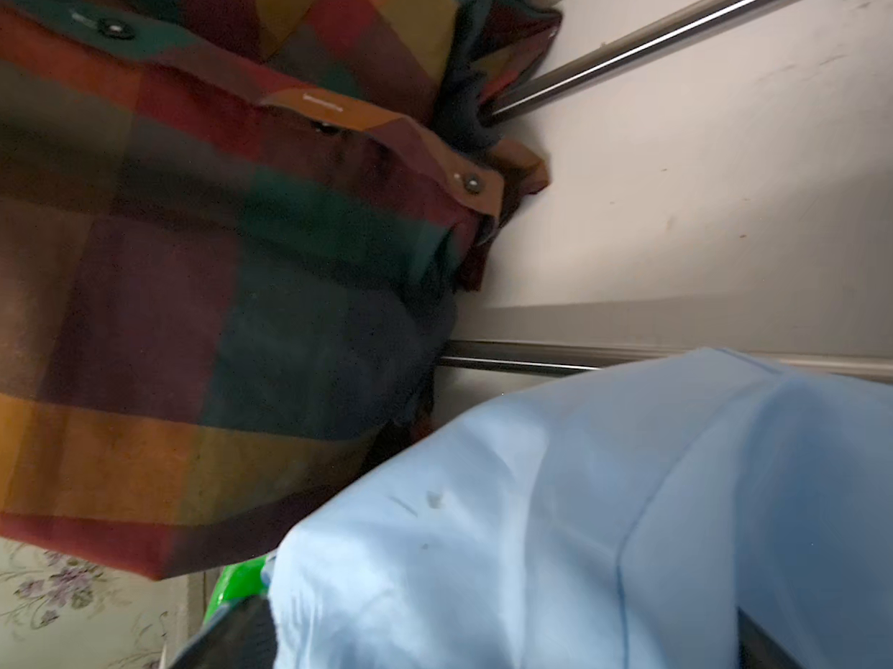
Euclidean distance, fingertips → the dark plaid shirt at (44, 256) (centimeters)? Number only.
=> 18.6
